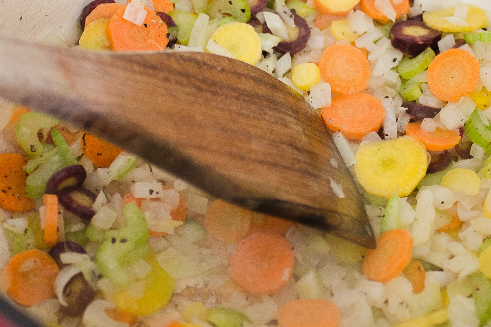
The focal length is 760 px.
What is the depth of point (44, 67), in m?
0.193
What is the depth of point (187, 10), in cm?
31.2
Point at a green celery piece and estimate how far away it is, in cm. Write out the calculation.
Position in the image: (123, 246)
Opposite edges: (109, 280), (140, 209)
Size in the image = √((140 - 109)² + (280 - 209)²) = 77 px
Physical size ≈ 2.5 cm
Depth = focal length · physical size / size in the image = 760 · 2.5 / 77 = 24.7 cm
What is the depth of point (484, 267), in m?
0.251
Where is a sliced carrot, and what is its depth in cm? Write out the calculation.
Position in the image: (262, 263)
Opposite edges: (232, 279), (290, 248)
Size in the image = √((290 - 232)² + (279 - 248)²) = 66 px
Physical size ≈ 2.2 cm
Depth = focal length · physical size / size in the image = 760 · 2.2 / 66 = 25.3 cm
